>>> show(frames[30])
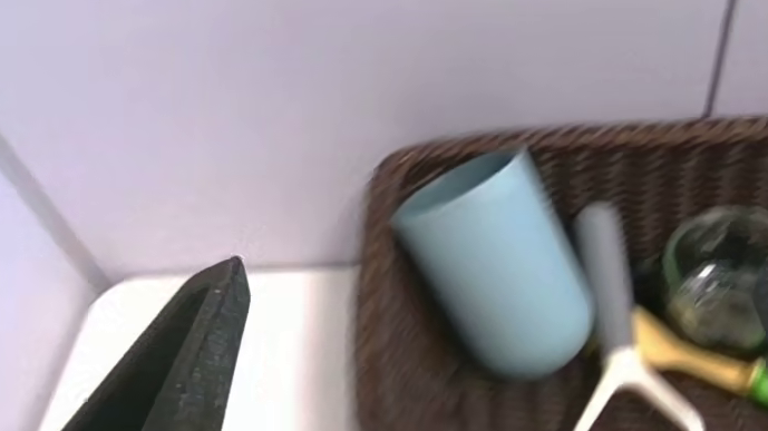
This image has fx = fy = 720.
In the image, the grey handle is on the right.
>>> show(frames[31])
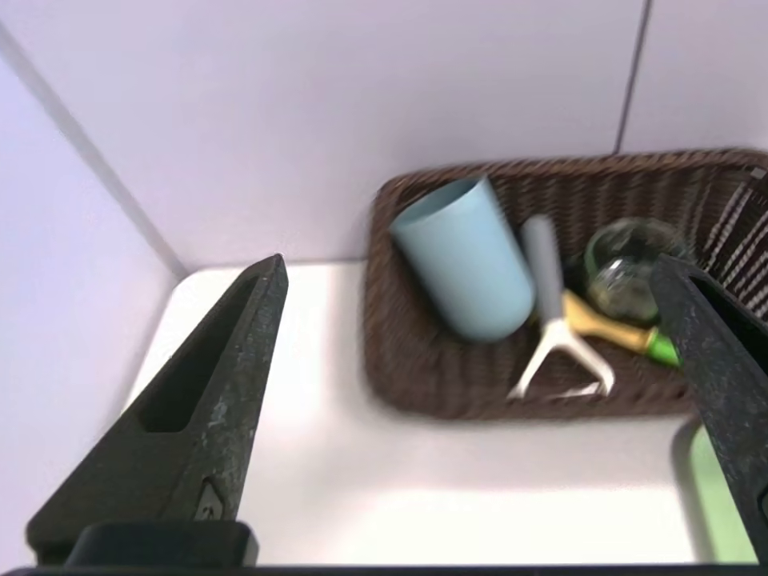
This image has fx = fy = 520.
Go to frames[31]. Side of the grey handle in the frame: right.
